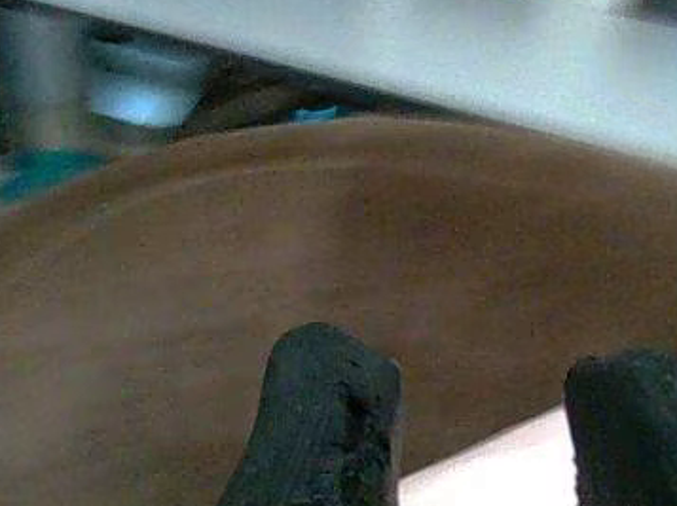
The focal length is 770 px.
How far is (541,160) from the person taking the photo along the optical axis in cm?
48.8

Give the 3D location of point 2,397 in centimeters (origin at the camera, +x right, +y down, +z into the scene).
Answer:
(-19.5, 8.5, 47.0)

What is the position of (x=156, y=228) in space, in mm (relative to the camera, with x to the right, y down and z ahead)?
(-113, -14, 503)

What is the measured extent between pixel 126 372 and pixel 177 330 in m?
0.040

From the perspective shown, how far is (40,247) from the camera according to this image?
0.487 m

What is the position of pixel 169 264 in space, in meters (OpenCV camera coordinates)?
(-0.104, 0.008, 0.499)

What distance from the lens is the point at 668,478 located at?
64mm

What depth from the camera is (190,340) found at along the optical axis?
499mm

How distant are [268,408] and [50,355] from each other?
17.24 inches

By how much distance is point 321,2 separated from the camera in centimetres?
88.7

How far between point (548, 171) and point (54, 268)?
31.0 cm

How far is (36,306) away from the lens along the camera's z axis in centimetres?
47.9

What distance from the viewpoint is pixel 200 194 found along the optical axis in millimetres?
512

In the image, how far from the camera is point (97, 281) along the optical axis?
0.490 m

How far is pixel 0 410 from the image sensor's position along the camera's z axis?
47.0 cm
